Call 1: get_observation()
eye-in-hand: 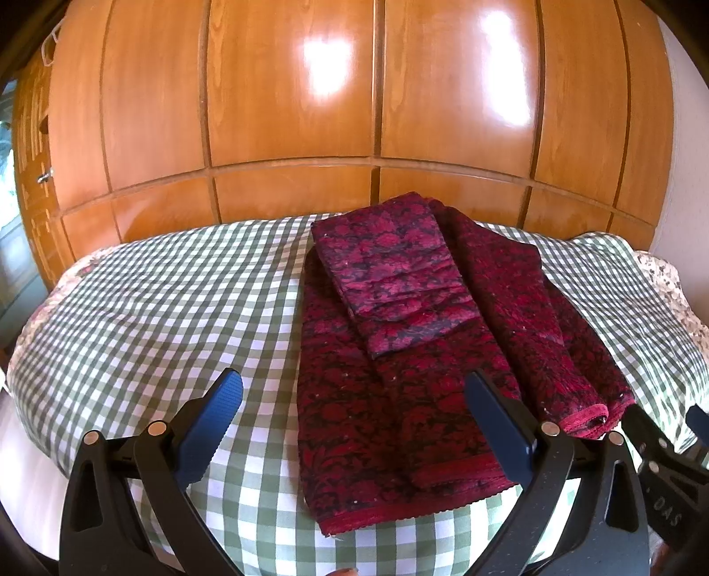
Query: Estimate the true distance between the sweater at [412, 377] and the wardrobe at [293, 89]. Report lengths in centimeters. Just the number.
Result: 56.5
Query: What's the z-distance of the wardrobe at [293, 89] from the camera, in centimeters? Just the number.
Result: 43.2
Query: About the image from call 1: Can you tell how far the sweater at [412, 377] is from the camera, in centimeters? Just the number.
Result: 22.3
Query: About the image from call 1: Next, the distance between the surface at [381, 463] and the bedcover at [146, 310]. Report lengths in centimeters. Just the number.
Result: 39.0
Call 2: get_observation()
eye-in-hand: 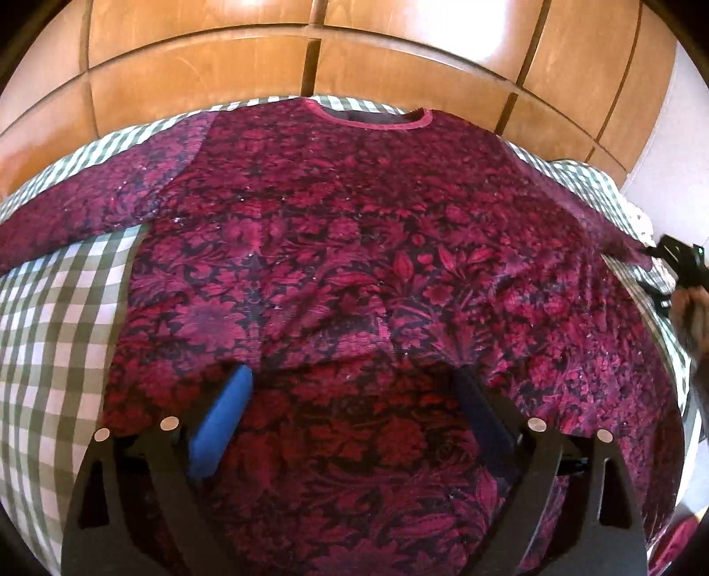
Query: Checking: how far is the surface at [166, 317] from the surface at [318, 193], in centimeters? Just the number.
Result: 11.7
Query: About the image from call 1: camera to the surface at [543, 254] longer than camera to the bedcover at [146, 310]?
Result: yes
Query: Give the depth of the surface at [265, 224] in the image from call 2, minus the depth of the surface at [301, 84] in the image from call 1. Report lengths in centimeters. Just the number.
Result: -28.5
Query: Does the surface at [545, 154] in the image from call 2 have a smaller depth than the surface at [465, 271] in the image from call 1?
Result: no
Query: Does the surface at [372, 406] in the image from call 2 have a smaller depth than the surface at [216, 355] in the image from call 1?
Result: yes
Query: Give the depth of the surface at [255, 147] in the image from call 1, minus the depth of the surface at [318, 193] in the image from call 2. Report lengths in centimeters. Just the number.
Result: 34.1
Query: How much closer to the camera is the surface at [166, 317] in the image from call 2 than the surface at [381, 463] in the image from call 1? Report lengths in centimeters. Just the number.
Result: 7.0
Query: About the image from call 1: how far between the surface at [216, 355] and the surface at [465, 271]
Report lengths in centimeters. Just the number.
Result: 33.2
